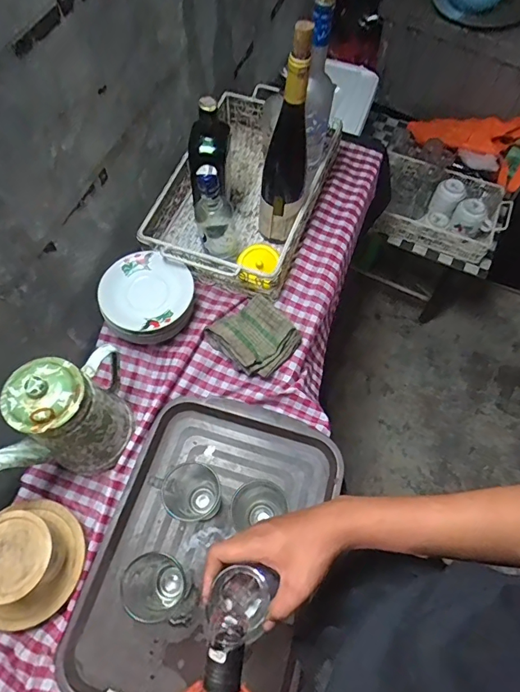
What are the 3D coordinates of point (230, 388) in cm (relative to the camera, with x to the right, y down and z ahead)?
(-4.9, 7.1, 72.2)

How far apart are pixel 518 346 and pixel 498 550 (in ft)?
4.96

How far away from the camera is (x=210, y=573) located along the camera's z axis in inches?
16.78

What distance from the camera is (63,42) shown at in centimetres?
49.8

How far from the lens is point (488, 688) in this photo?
0.776 ft

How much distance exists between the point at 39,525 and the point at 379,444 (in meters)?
1.13

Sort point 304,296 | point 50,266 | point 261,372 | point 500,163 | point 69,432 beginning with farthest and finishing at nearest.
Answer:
point 500,163
point 304,296
point 261,372
point 50,266
point 69,432

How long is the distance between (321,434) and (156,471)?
26.3 centimetres

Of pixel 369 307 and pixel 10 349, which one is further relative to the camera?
pixel 369 307

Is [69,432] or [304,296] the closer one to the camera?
[69,432]

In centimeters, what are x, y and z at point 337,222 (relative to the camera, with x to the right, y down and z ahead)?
(14.8, -23.7, 83.8)

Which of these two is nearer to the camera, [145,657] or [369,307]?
[145,657]

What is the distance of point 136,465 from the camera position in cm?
67.3

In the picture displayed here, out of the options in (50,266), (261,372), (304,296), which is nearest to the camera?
(50,266)

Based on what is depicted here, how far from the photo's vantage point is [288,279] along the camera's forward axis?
783 mm

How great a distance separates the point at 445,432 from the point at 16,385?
1.37 metres

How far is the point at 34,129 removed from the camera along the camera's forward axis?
0.50 m

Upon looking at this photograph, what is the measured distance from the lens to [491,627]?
0.906 ft

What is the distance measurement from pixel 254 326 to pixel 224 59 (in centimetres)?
57.0

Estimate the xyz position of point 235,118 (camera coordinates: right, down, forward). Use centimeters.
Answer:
(-5.3, -48.1, 92.5)

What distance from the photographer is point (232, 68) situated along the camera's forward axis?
928mm

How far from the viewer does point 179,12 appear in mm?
688

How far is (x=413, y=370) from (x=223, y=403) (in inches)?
41.53
